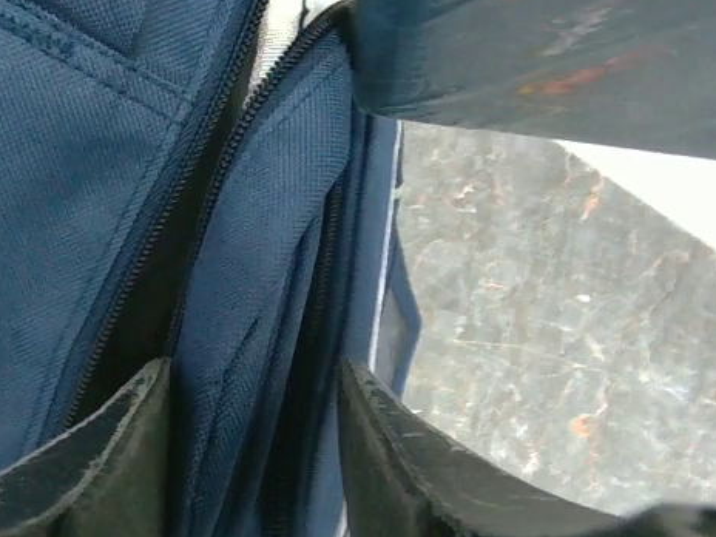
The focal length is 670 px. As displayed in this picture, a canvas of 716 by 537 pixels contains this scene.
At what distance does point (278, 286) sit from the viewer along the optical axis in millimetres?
134

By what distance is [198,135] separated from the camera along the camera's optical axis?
0.420 feet

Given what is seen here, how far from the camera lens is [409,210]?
65.4 cm

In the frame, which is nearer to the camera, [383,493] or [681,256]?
[383,493]

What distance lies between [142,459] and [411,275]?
0.528 meters

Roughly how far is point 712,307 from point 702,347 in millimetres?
48

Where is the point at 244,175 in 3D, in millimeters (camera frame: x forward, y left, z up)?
(131, 23, 18)

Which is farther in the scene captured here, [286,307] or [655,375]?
[655,375]

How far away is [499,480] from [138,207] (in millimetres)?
86

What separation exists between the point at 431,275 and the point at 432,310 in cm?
3.7

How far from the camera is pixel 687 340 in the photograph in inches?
25.08

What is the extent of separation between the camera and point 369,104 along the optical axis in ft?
0.456

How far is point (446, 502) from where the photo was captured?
2.92 inches

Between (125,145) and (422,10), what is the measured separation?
0.060m

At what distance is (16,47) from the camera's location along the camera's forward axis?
11.7cm

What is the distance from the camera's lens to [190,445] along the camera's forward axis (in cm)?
12.9

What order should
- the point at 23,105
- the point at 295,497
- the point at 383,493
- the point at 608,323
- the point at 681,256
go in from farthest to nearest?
the point at 681,256
the point at 608,323
the point at 295,497
the point at 23,105
the point at 383,493

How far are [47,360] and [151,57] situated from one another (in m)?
0.066

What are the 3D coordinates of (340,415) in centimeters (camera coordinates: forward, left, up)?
(13.3, 0.4, -2.9)

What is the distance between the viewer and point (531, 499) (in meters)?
0.077

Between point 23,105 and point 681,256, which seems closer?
point 23,105

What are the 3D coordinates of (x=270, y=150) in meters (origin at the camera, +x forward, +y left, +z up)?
(0.130, 0.017, 0.023)

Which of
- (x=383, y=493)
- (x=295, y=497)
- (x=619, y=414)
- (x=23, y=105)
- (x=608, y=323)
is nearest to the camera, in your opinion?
(x=383, y=493)
